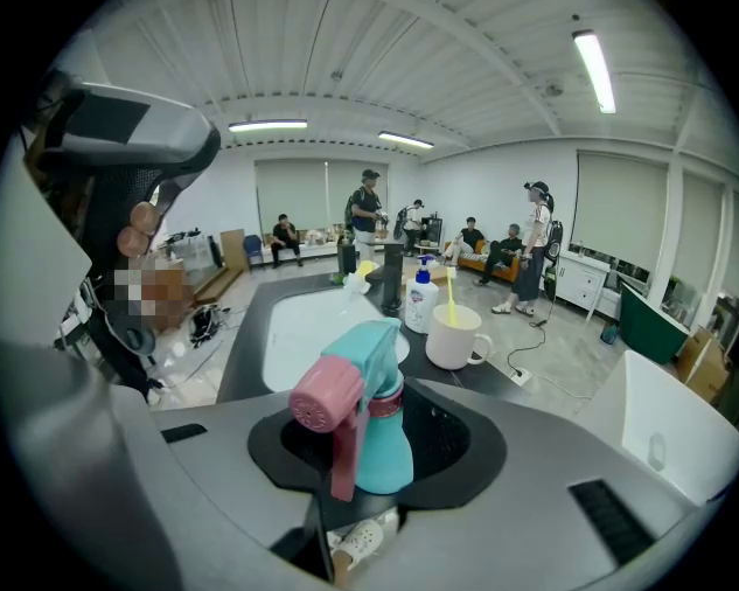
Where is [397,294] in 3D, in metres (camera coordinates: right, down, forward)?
(0.077, -0.002, 0.476)

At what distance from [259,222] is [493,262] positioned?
4.76 m

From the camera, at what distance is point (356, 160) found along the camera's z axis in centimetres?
377.3

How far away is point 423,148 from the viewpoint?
11.643 ft

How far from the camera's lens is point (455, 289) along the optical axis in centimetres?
245.4

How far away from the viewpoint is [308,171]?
138.59 inches

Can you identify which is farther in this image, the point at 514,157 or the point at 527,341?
the point at 514,157

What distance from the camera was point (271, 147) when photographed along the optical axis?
2.96m

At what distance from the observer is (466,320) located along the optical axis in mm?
271

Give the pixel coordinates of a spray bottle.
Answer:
(368, 405)

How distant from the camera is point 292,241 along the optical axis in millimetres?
3668

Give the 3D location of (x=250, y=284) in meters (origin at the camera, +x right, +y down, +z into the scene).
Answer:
(-2.120, -0.192, 2.816)

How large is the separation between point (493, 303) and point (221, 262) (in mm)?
5217

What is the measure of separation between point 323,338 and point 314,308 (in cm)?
15.0

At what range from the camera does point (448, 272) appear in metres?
0.31

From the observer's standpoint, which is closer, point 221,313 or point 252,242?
point 221,313

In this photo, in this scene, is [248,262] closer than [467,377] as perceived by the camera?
No

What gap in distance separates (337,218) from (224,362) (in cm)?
397.8
